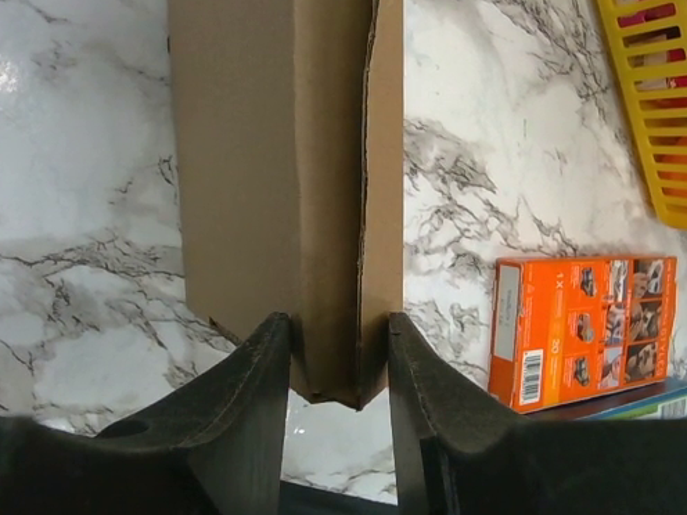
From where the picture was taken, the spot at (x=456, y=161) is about 33 cm away.
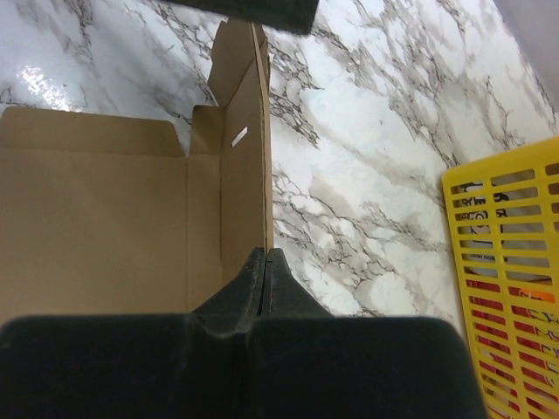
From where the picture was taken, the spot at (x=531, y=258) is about 29 cm away.
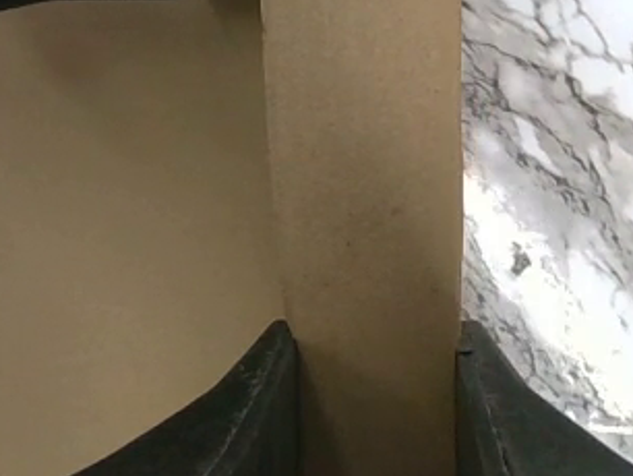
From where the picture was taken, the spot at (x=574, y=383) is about 26 cm away.
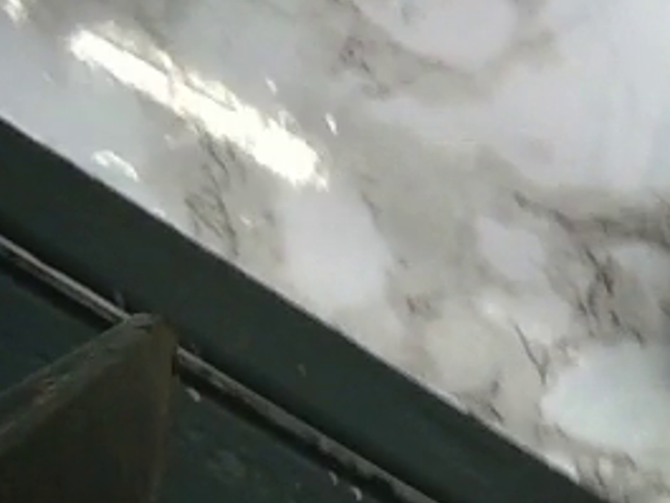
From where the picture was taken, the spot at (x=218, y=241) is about 29 cm away.
